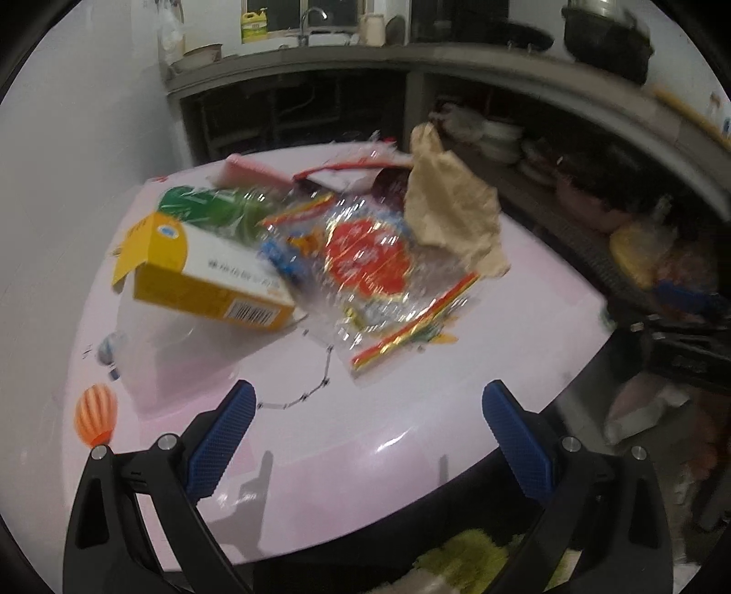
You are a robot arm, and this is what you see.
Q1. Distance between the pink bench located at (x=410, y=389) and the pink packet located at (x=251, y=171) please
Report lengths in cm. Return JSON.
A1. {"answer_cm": 23.9}

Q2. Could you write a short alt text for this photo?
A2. A robot-style gripper faces a pale table cluttered with packaging in a kitchen.

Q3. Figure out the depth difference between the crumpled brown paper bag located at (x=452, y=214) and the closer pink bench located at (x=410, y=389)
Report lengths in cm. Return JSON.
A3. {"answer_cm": 5.1}

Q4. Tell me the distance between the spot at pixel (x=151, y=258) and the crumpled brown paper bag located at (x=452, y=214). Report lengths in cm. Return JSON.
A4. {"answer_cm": 23.0}

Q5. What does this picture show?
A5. It shows a gripper with two blue-padded fingers in front of a light-coloured table holding a box, plastic packaging and brown paper, with a kitchen counter and shelves behind.

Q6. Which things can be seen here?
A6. There is a yellow and white box, a clear plastic bag with red on it, a green item, crumpled brown paper, a pale table, gripper fingers with blue pads, and a counter with a sink and cookware.

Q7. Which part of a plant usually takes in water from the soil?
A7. The roots

